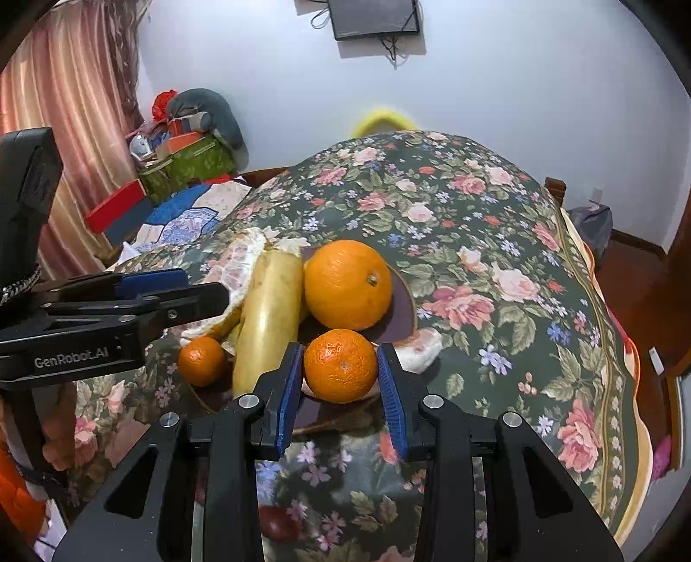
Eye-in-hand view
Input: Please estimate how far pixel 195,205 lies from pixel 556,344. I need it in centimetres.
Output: about 105.5 cm
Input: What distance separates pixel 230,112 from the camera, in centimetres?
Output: about 125.7 cm
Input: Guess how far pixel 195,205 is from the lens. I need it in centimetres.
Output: about 86.2 cm
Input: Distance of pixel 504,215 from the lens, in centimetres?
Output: about 31.1 cm
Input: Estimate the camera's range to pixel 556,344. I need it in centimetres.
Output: about 16.3 cm
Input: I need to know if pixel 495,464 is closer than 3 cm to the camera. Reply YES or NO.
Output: NO
